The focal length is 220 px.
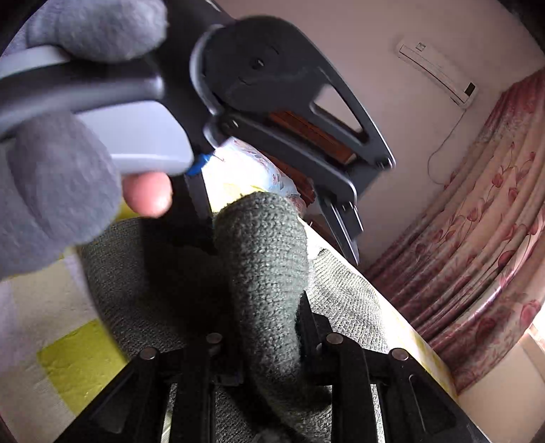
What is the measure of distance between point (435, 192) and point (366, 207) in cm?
63.3

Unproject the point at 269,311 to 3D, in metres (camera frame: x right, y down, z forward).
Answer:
(-0.001, 0.034, 0.078)

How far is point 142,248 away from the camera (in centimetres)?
12.9

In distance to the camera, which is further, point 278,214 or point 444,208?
point 444,208

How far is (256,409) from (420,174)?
190.4 centimetres

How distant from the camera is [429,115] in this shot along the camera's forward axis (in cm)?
128.9

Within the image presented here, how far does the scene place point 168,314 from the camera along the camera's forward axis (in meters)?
0.107

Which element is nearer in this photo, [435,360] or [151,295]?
[151,295]

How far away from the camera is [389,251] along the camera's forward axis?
1.528m

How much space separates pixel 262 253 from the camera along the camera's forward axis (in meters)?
0.082

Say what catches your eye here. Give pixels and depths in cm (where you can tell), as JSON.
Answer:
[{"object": "pillow", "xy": [260, 169], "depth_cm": 104.7}, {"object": "air conditioner", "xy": [437, 74]}, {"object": "sweater", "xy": [267, 261], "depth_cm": 8.3}]

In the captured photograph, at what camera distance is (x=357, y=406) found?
0.040 meters

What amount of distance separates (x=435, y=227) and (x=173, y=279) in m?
1.463

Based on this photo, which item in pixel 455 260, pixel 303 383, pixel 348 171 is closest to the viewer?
pixel 303 383

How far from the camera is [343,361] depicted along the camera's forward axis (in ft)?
0.196

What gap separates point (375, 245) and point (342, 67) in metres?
1.639

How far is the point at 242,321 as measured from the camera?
0.077 metres

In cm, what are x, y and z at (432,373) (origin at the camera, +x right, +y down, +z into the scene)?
(36.8, 33.5, 29.9)
